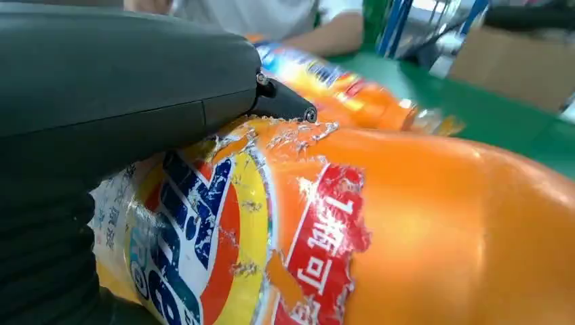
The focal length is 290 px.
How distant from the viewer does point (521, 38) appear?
511mm

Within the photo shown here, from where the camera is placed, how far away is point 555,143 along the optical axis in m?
0.464

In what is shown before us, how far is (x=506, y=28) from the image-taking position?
0.511 metres

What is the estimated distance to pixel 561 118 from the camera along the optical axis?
0.525m

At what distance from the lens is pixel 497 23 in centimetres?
51.3
